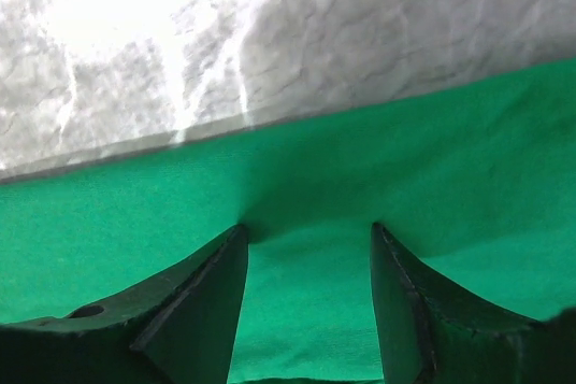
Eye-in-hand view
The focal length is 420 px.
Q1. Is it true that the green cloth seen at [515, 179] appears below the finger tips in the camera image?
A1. No

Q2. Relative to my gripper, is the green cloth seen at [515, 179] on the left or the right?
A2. Right

